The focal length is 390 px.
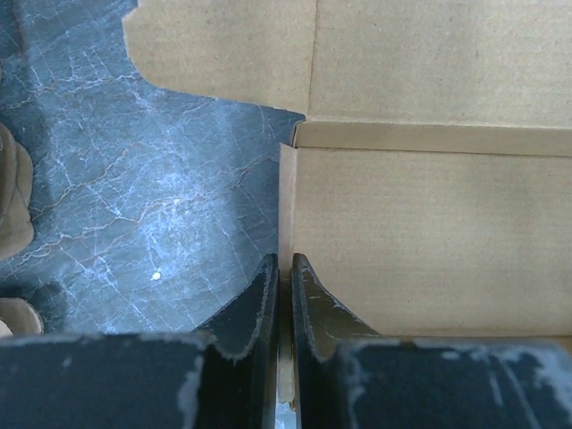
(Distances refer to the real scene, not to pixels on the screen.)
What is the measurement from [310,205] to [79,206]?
100 mm

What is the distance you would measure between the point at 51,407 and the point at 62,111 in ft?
0.526

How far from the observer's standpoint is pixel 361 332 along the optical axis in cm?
7.7

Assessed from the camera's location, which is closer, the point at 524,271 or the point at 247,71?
the point at 247,71

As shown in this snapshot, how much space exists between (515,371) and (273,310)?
70mm

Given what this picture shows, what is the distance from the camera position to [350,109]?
0.161m

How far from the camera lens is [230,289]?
177mm

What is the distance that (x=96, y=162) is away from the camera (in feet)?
0.538

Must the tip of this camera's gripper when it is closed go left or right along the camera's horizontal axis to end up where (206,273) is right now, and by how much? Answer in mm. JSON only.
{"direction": "left", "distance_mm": 35}

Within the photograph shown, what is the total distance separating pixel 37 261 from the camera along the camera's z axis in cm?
16.8

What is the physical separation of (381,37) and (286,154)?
0.062 metres

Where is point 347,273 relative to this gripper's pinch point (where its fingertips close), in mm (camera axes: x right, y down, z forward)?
(28, 8, 27)

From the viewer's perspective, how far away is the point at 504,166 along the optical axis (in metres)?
0.172

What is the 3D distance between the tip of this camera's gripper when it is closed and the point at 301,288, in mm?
44

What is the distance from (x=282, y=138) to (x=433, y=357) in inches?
5.69

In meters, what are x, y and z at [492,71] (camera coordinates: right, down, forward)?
(0.087, -0.060, 0.160)

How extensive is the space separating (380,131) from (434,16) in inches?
2.01

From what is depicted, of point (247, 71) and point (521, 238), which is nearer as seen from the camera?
point (247, 71)

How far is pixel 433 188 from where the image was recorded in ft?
0.565

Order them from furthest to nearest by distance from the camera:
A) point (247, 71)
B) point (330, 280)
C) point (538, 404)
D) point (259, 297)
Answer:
point (330, 280) → point (247, 71) → point (259, 297) → point (538, 404)

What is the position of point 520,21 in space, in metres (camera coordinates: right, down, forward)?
(0.097, -0.080, 0.158)

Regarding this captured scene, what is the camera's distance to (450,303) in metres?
0.182

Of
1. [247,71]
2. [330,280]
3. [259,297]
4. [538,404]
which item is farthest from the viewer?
[330,280]

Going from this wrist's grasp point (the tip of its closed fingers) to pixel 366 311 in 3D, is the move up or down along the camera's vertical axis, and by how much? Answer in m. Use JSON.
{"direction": "down", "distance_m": 0.026}

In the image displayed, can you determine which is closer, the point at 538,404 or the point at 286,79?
the point at 538,404

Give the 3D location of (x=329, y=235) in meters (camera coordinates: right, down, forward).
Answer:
(0.019, 0.009, 0.173)

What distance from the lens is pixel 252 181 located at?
0.170m
